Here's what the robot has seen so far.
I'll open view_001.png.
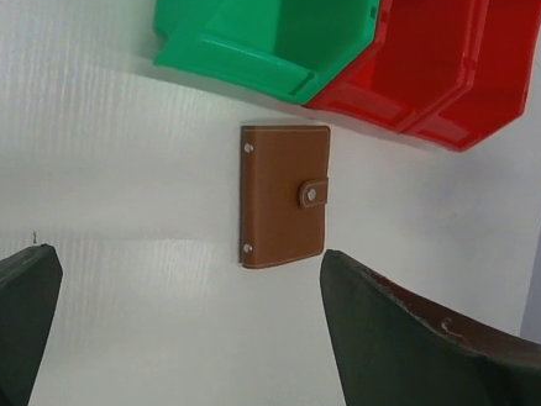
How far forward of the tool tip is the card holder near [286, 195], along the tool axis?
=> around 14.7 centimeters
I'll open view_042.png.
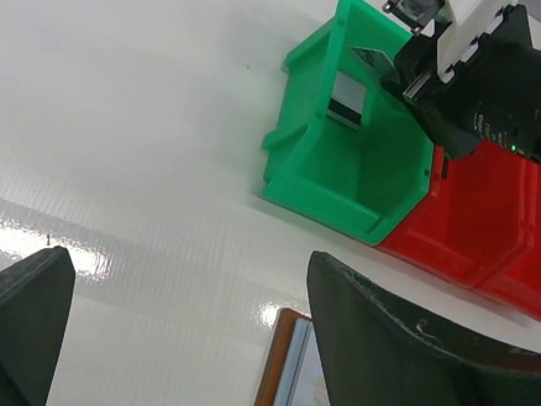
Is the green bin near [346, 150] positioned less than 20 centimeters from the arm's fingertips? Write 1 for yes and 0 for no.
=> 0
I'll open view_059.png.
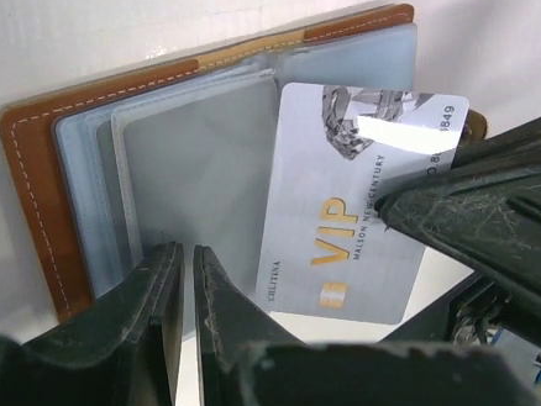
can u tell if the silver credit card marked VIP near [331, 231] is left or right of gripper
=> right
